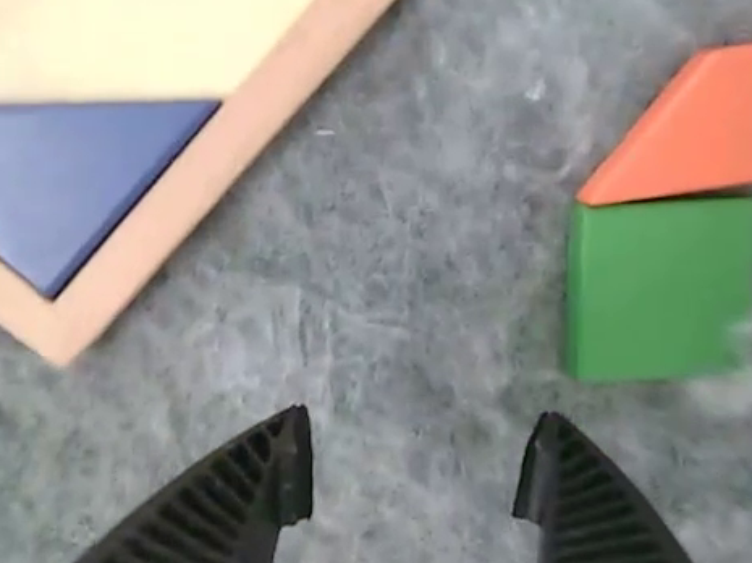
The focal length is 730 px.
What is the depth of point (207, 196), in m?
0.14
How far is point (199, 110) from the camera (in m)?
0.13
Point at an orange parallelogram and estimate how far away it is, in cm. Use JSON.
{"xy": [743, 117], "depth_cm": 13.4}
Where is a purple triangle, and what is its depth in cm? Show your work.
Position in the image: (31, 172)
Edge pixels: (28, 105), (32, 285)
Apparent size = sqrt((32 - 28)^2 + (285 - 105)^2) = 180 px
True size: about 3.2 cm
Depth = focal length * true size / apparent size = 730 * 3.2 / 180 = 13.0 cm
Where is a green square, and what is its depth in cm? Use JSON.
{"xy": [660, 283], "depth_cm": 14.2}
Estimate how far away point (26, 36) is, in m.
0.13
